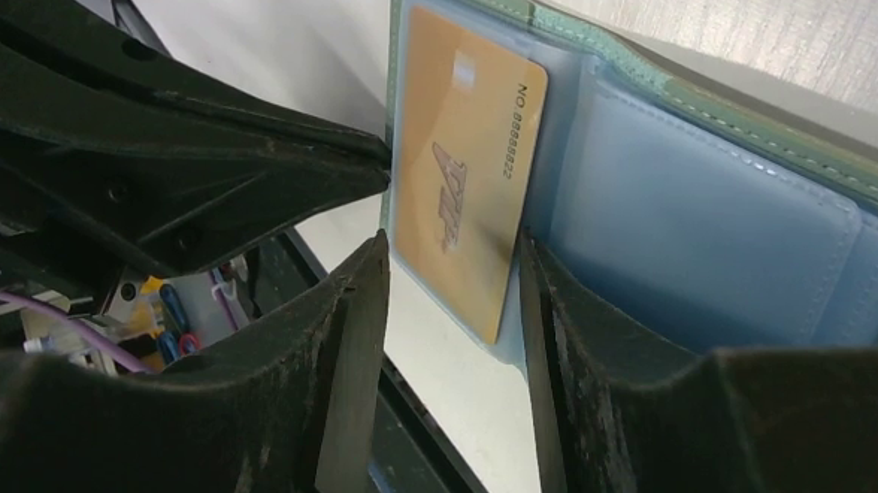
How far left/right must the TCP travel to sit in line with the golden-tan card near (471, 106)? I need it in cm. 0.5cm to the right
